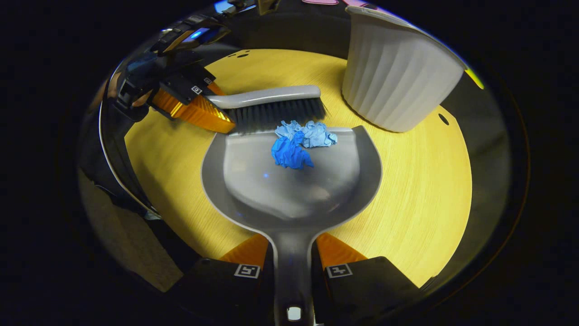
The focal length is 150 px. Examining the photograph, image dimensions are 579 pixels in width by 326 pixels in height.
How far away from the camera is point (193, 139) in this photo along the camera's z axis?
0.777ft

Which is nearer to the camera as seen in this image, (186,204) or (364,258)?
(364,258)

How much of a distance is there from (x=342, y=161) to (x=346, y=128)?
2.34 inches

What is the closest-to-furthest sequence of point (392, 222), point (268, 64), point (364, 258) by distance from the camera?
point (364, 258), point (392, 222), point (268, 64)

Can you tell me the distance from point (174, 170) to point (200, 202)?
100 mm

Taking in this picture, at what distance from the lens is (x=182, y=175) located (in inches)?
8.12

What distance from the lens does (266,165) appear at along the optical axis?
19.1 cm

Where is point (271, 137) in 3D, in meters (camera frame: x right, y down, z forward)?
(-0.027, -0.048, 0.203)

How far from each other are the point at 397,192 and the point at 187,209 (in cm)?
33.9

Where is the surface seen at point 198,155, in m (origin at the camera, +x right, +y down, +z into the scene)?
(-0.164, -0.022, 0.221)

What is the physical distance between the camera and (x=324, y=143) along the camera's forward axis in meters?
0.192

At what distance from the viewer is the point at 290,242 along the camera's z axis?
0.347 ft

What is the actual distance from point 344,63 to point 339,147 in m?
0.431

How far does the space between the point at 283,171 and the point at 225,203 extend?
86 millimetres

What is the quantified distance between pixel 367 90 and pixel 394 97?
4.7cm

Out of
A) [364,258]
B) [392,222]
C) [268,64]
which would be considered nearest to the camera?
[364,258]

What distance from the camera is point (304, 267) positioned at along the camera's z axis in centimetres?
8.1

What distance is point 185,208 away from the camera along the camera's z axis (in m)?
0.182

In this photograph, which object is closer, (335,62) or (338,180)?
(338,180)

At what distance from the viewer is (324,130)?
0.623ft

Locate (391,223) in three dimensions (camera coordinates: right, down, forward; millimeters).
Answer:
(152, 98, 162)

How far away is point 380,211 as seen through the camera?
0.566ft

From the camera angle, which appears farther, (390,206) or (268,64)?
(268,64)
